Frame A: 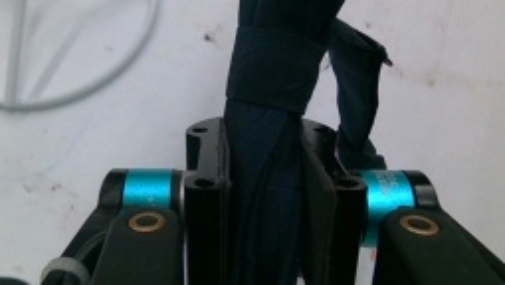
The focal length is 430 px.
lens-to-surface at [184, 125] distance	22.1 centimetres.
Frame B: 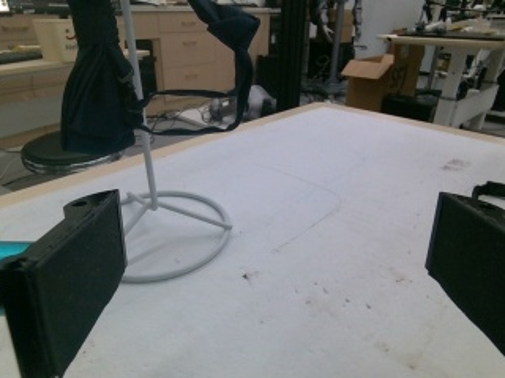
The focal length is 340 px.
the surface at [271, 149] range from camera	49.9 centimetres.
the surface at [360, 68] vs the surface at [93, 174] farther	The surface at [360, 68].
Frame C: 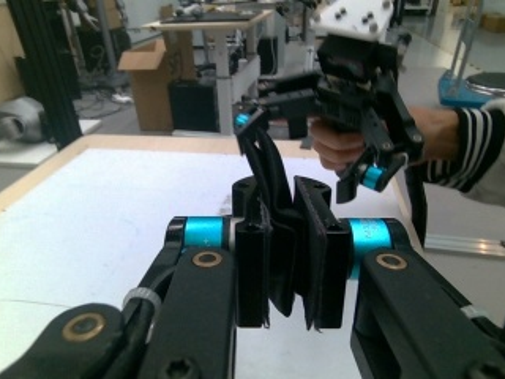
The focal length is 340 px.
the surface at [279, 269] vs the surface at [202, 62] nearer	The surface at [279, 269].
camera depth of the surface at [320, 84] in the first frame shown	22.8 centimetres.
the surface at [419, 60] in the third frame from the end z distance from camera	23.3 centimetres.
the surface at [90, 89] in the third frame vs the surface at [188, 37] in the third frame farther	The surface at [90, 89] in the third frame.
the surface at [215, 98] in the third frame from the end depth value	22.7 centimetres.
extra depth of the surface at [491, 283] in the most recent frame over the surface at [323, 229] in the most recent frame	108.9 centimetres.
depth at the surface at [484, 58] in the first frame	23.2 centimetres.
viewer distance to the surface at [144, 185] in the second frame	38.8 centimetres.
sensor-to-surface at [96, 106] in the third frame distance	277.5 centimetres.
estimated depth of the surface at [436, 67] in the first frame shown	23.0 centimetres.
